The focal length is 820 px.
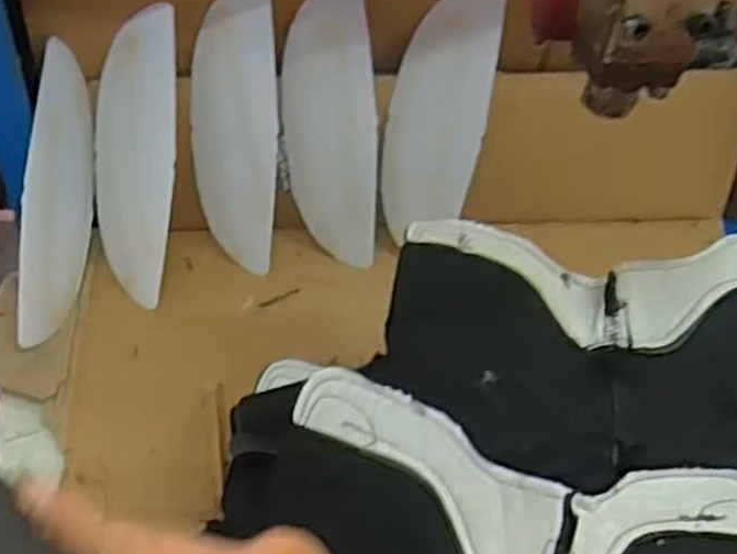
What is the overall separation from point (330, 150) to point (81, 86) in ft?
0.64

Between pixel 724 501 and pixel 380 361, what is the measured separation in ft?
0.60

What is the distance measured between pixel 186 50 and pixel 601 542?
0.44 meters

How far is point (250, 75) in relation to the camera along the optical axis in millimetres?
608

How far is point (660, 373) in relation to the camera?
0.47 m

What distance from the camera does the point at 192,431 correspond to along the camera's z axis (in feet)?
1.82

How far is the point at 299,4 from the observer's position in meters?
0.61

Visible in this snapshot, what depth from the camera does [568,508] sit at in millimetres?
387

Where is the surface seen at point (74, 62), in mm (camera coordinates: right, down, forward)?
(-220, -161, 595)

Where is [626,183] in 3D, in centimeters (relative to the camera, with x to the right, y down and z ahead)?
(21.9, -8.1, 74.0)

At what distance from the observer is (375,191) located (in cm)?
64.8

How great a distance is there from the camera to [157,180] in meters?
0.60

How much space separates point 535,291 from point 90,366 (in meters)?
0.31

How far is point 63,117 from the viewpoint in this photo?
591 mm

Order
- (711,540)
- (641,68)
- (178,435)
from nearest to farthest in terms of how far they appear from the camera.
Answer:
(641,68) → (711,540) → (178,435)

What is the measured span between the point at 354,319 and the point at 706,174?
1.095 feet

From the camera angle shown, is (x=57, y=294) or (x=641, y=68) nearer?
(x=641, y=68)

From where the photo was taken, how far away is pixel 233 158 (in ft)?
2.08

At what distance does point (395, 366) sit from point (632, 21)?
0.765ft

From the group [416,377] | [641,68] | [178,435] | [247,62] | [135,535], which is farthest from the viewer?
[247,62]

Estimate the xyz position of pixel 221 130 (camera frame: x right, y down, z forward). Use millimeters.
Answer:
(-114, -114, 630)

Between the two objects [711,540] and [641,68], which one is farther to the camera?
[711,540]

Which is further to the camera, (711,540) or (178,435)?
(178,435)
